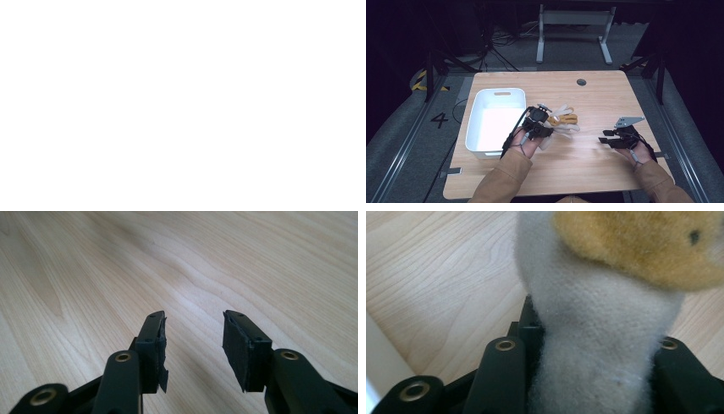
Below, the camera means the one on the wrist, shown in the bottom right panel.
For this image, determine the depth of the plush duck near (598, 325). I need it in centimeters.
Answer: 6.1 centimeters
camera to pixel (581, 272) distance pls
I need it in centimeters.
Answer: 6.3 centimeters
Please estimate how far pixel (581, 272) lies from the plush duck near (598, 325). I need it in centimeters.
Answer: 1.5 centimeters
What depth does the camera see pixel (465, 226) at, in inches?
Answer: 8.7 inches
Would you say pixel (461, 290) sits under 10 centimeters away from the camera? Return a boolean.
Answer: False
